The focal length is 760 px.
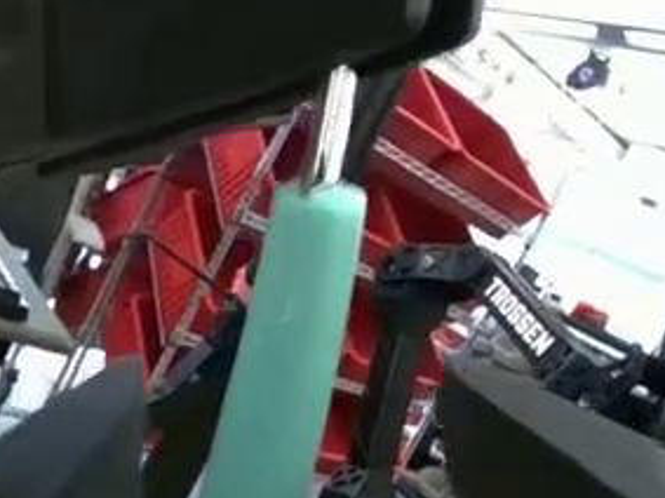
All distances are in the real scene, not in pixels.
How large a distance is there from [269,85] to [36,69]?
0.081 feet

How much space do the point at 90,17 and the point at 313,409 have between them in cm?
4.7

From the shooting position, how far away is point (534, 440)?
8.3 centimetres

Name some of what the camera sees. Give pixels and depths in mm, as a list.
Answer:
- spoon (278,388): 81 mm

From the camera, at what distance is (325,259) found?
7.9 centimetres

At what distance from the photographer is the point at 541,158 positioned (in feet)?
15.710

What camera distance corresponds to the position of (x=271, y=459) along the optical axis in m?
0.082

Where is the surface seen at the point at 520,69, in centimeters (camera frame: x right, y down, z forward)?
(108.3, -105.8, 467.4)

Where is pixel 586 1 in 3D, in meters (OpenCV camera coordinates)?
(1.432, -1.423, 4.601)

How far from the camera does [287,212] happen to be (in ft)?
0.257

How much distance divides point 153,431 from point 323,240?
0.543 meters

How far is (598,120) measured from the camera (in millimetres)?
4740

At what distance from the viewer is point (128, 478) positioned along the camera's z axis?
91mm

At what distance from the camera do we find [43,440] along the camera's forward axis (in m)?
0.073

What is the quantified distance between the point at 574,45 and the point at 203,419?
181.23 inches

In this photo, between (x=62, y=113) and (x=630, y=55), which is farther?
(x=630, y=55)

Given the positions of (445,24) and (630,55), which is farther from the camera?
(630,55)
